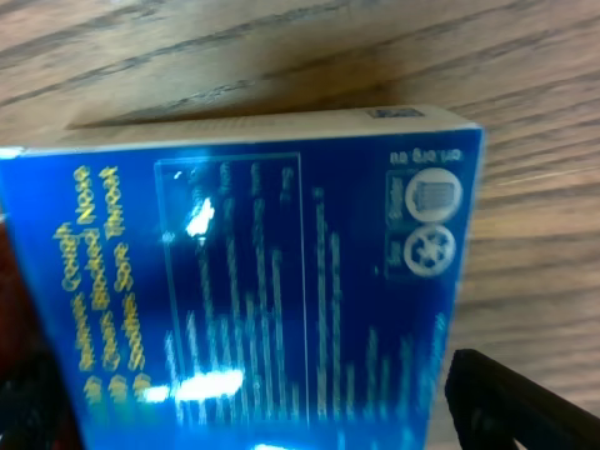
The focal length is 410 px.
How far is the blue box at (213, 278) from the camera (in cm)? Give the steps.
Physical size ≈ 7.7 cm
Edge pixels: (25, 278), (458, 278)
Size in the image = 458 - 25 = 433 px
Distance = focal length × physical size / size in the image = 410 × 7.7 / 433 = 7.3 cm
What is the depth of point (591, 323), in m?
0.107
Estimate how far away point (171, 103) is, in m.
0.092
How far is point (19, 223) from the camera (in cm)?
7.0
